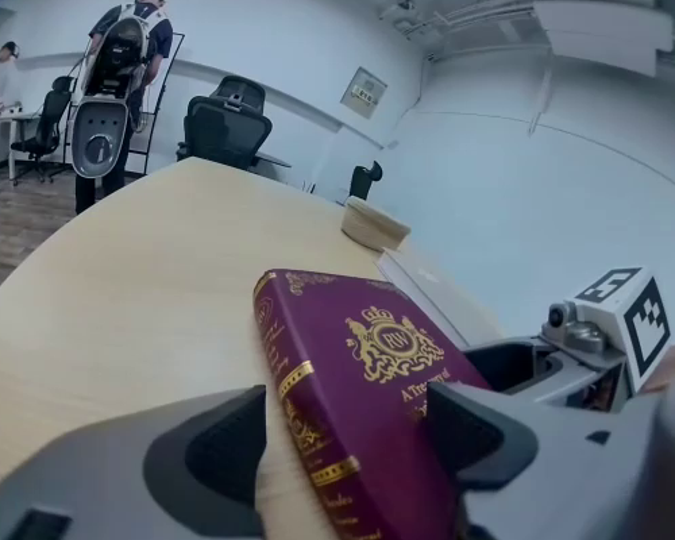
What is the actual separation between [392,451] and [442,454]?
0.81 inches

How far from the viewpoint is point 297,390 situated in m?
0.09

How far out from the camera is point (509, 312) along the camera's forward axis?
1131 millimetres

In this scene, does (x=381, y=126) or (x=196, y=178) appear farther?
(x=381, y=126)

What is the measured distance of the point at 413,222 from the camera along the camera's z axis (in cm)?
205.8

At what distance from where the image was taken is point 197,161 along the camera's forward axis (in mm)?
552

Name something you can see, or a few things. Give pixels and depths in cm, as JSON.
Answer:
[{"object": "office chair", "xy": [227, 127], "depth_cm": 99.8}]

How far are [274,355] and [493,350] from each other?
0.633 feet

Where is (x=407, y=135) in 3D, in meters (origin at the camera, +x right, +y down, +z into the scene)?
(0.889, -1.784, 2.344)

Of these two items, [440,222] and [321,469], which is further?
[440,222]

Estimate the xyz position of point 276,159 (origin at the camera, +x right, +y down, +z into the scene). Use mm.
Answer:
(-677, -1215, 2071)

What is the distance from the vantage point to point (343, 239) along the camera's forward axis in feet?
1.54

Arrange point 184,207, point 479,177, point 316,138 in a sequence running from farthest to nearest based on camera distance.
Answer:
point 316,138, point 479,177, point 184,207

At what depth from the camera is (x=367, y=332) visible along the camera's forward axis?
0.14 meters

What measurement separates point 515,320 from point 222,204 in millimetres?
1677

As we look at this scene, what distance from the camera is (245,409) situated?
0.06 m

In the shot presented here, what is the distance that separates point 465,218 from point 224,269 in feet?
6.18

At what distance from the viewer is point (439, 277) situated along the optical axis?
1.400 ft
